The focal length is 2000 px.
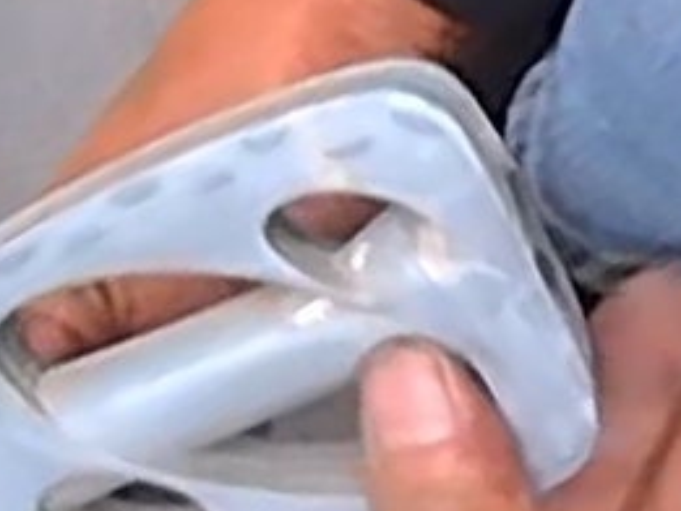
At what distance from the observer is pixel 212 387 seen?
29.9 centimetres

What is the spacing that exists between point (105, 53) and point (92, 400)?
23.2 cm

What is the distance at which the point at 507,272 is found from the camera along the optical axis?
0.934 feet

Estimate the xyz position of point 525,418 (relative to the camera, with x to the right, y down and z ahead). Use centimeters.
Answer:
(2.6, 2.3, 29.2)

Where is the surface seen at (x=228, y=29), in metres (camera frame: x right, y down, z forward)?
(-0.020, -0.040, 0.357)

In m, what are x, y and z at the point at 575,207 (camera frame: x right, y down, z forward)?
(0.041, -0.009, 0.368)

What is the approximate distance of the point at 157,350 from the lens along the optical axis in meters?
0.302

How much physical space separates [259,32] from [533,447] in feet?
0.328

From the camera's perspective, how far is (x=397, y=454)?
0.286m

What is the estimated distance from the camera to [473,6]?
0.371m

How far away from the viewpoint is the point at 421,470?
28.3cm

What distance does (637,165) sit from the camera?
351mm

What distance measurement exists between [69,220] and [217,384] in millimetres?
34

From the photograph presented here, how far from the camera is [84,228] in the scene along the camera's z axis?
0.287 metres

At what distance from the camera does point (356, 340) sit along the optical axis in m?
0.293
